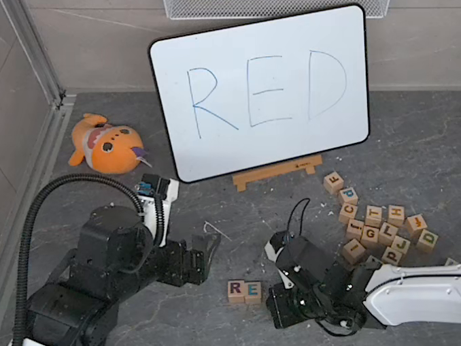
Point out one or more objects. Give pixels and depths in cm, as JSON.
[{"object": "wooden block purple R", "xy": [238, 290], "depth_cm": 88.4}, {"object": "white dry-erase board", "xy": [243, 97], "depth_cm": 95.3}, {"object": "wooden easel stand", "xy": [310, 165], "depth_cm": 104.0}, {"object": "orange plush toy", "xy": [111, 149], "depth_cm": 101.3}]
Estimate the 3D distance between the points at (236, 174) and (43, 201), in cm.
48.2
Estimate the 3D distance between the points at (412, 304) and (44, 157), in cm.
89.5
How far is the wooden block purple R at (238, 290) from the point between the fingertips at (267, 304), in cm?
5.8
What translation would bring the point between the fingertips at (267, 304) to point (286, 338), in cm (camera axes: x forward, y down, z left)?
-3.0, 4.7, -3.3
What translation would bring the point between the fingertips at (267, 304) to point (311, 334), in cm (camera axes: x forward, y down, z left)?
-2.5, 4.2, -7.6
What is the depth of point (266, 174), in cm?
102.2
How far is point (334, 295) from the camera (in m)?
0.70
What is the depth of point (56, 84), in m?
1.24
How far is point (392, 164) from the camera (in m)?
1.10
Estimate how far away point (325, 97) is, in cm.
100.8
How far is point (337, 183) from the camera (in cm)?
103.3
